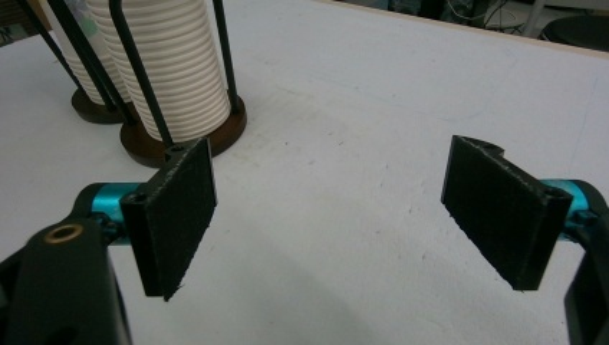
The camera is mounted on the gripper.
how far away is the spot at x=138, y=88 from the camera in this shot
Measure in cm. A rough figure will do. Approx. 22 centimetres
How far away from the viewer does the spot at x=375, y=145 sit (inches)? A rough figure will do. Approx. 10 inches
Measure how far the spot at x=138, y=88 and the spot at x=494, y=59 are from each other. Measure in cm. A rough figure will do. Approx. 35 centimetres
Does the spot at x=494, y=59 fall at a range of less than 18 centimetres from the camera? No
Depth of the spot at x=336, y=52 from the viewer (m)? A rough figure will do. Approx. 0.37 metres
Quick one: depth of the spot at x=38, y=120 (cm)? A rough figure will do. Approx. 31 centimetres
